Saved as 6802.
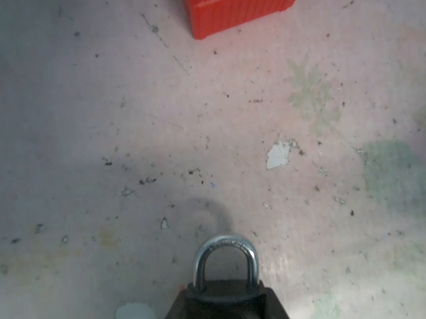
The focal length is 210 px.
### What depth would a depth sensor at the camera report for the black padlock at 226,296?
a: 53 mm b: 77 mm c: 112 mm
b

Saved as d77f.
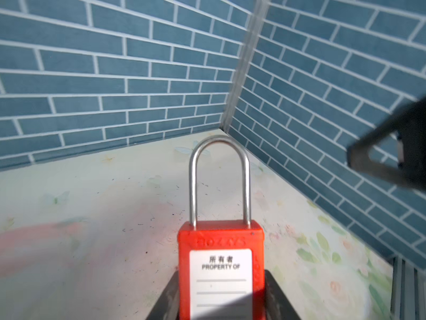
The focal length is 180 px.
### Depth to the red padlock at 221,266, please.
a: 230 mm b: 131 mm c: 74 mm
c

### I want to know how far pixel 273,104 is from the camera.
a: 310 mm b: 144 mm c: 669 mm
c

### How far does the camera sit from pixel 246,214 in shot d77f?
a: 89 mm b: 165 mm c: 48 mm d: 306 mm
a

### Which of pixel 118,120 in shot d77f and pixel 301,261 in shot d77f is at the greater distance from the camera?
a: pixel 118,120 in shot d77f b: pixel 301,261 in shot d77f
a

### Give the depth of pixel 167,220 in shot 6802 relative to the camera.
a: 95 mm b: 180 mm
a

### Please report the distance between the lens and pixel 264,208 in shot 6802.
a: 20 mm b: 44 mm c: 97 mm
c

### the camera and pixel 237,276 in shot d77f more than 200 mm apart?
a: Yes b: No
b

